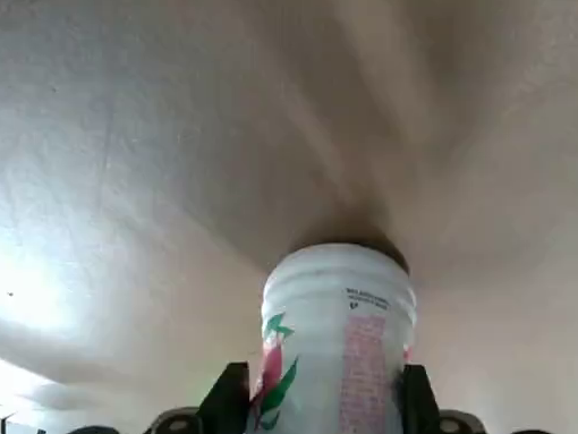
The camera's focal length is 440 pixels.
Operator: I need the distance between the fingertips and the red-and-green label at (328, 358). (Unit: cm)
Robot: 2.7
